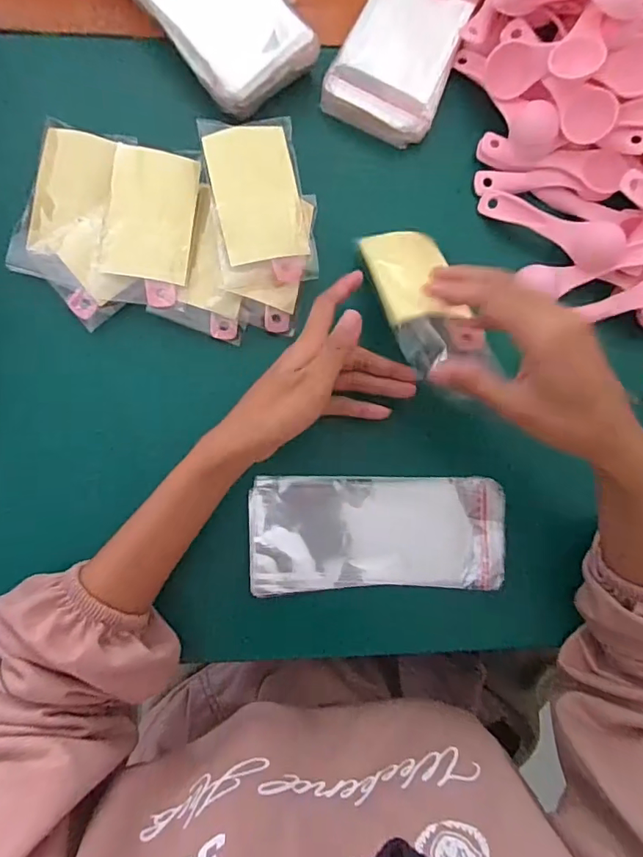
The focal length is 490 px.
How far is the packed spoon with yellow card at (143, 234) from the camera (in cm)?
35.0
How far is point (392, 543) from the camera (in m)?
0.352
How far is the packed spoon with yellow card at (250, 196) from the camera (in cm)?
34.9
